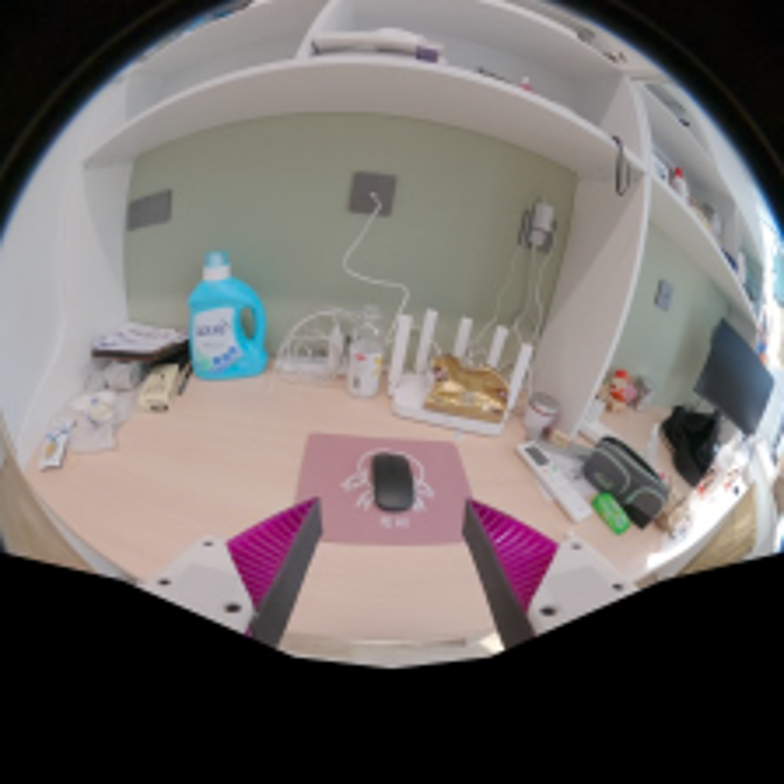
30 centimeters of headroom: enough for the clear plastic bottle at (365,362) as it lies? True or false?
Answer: true
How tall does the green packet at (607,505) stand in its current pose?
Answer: 2.6 centimeters
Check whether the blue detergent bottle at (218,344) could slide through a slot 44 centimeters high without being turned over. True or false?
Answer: true
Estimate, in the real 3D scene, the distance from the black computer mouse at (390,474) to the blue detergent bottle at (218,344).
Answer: 43.8 centimeters
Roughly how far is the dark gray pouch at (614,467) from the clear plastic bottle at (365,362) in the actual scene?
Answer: 51.1 centimeters
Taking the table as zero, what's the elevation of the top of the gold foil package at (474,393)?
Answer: 11.2 centimeters
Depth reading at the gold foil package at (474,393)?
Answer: 55.8 centimeters
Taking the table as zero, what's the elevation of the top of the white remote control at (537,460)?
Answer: 2.4 centimeters
